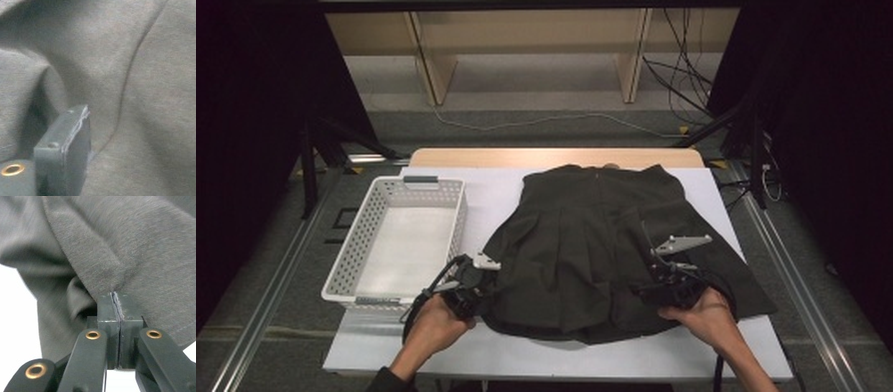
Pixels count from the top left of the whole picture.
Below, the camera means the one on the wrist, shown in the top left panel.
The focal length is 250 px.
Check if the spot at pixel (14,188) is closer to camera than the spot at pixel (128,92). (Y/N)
Y
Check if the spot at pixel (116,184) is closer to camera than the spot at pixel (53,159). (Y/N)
N
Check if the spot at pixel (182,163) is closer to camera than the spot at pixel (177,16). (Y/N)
Y
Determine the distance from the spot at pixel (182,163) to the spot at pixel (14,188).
8.4 cm
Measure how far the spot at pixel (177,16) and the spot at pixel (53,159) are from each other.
11.9 cm
